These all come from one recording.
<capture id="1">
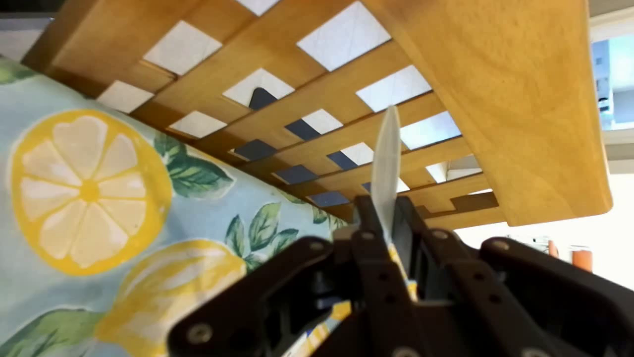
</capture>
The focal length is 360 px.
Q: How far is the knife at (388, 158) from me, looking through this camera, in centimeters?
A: ~16.1cm
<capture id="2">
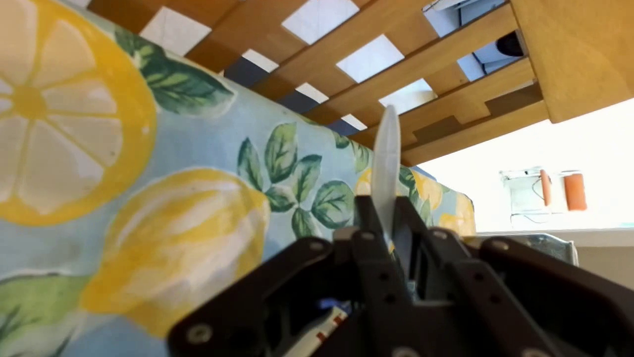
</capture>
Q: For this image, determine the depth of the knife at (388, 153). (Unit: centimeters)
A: ~15.0cm
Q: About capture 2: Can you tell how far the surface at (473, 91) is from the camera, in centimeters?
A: ~29.3cm
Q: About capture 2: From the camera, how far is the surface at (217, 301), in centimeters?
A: ~9.5cm
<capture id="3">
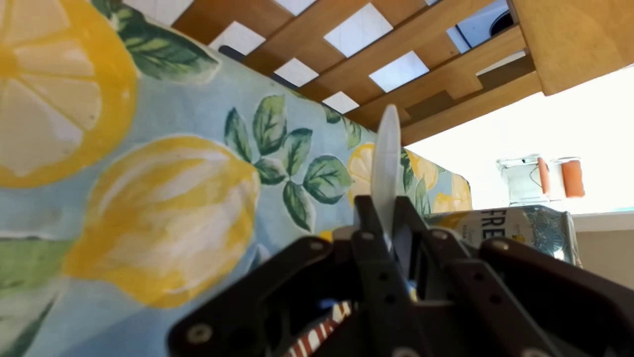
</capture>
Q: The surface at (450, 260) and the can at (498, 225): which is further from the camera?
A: the can at (498, 225)
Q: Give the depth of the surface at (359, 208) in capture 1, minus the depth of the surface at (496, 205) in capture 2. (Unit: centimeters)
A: -354.0cm
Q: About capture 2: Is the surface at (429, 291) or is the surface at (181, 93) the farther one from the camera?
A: the surface at (181, 93)
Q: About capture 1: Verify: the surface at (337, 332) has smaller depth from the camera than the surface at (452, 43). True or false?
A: true
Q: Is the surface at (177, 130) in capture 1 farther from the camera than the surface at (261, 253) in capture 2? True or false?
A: true
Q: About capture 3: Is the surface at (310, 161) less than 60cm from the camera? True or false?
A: true
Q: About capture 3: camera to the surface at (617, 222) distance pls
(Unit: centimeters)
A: ~192.5cm
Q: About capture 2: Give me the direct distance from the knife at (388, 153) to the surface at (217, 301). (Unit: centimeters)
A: ~8.9cm
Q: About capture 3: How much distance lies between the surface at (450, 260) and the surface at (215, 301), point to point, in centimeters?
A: ~6.8cm
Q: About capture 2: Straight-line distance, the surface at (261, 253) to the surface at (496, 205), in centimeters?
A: ~396.6cm
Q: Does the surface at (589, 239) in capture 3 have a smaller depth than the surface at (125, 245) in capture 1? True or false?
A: false
